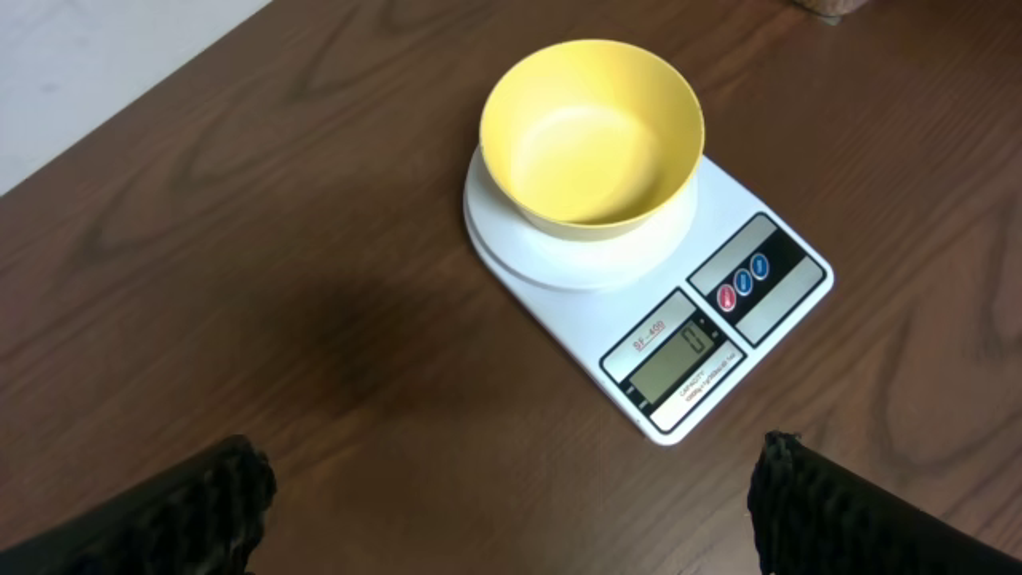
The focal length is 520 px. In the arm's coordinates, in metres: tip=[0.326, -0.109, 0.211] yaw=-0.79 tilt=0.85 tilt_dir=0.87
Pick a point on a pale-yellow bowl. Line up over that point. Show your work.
Pale-yellow bowl: at (591, 126)
Where the gripper would land: (550, 489)
Offset right in the picture ≈ 0.031 m
Offset up in the picture ≈ 0.212 m
Picture right, in the arm's axes = (cos(yaw), sin(yaw)) = (cos(-0.79), sin(-0.79)) = (0.704, -0.710)
Picture up, in the arm's axes = (-sin(yaw), cos(yaw)) = (0.710, 0.704)
Move = offset right × picture right + offset up × picture up = 0.031 × (0.704, -0.710) + 0.212 × (0.710, 0.704) = (0.172, 0.127) m
Target = tip + move = (0.326, -0.109) + (0.172, 0.127) = (0.498, 0.018) m
Distance to move = √(0.172² + 0.127²) = 0.214 m
Lined up before the move (within 0.02 m)? 0.214 ≥ 0.02, so no
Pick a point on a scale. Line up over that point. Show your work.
Scale: at (668, 302)
Where the gripper would land: (550, 489)
Offset right in the picture ≈ 0.072 m
Offset up in the picture ≈ 0.102 m
Picture right, in the arm's axes = (cos(yaw), sin(yaw)) = (cos(-0.79), sin(-0.79)) = (0.704, -0.710)
Picture up, in the arm's axes = (-sin(yaw), cos(yaw)) = (0.710, 0.704)
Move = offset right × picture right + offset up × picture up = 0.072 × (0.704, -0.710) + 0.102 × (0.710, 0.704) = (0.123, 0.021) m
Target = tip + move = (0.326, -0.109) + (0.123, 0.021) = (0.449, -0.088) m
Distance to move = √(0.123² + 0.021²) = 0.125 m
Lined up before the move (within 0.02 m)? 0.125 ≥ 0.02, so no
